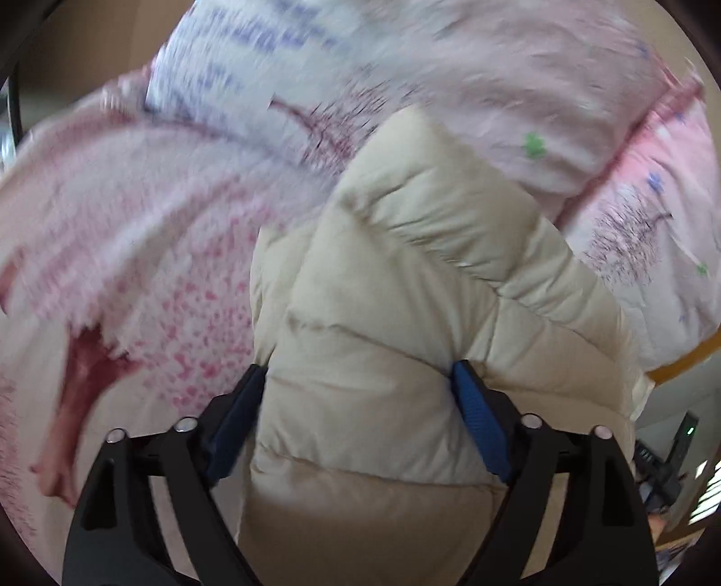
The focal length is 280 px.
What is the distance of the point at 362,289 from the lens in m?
0.113

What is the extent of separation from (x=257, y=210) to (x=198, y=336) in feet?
0.308

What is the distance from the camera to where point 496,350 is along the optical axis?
125 mm

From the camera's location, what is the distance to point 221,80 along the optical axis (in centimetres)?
13.7

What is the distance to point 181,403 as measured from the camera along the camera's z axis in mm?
104

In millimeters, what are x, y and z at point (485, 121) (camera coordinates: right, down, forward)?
(86, -118, 147)

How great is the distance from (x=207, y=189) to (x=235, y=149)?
55 millimetres

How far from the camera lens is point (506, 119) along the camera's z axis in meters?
0.144

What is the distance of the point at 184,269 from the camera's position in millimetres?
133

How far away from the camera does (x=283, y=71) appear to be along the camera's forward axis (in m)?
0.133

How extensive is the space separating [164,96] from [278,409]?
0.849ft

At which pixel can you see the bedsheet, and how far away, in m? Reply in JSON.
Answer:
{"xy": [149, 235], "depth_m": 0.129}

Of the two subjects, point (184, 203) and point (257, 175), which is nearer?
point (184, 203)

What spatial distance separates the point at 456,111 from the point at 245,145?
0.163m

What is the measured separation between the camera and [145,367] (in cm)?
10.2

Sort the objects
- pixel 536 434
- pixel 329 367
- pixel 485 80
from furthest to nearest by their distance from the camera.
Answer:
pixel 485 80 > pixel 329 367 > pixel 536 434

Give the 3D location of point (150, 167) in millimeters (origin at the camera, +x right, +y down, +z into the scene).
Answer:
(-154, -95, 146)

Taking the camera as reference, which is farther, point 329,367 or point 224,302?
point 224,302
